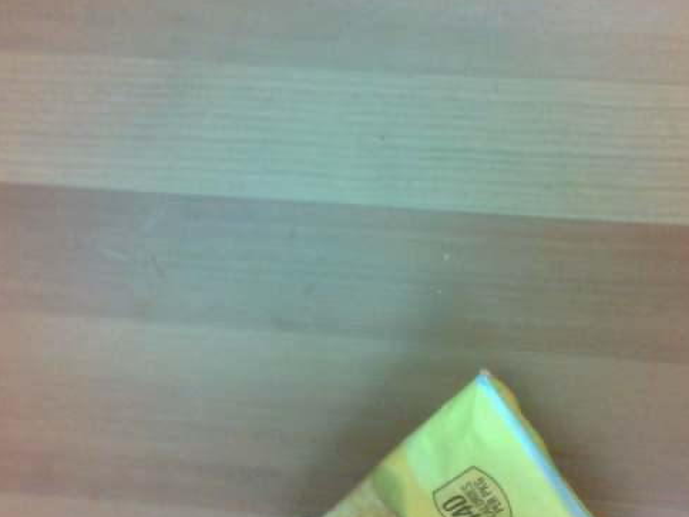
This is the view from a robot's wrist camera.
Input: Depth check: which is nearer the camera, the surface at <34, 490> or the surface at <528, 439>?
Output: surface at <528, 439>
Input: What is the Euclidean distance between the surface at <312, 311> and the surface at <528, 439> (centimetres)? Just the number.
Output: 8.4
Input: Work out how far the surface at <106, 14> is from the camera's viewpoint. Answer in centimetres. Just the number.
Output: 28.5
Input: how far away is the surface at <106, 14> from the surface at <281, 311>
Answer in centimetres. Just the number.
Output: 11.3
